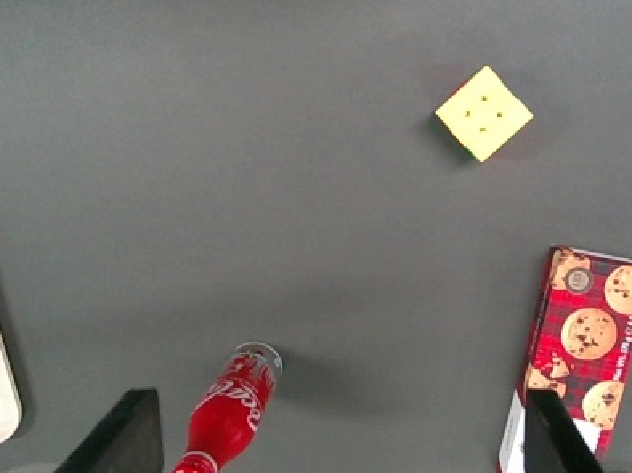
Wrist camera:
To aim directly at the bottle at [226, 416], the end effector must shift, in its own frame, down.
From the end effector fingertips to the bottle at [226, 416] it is 0.367 metres.
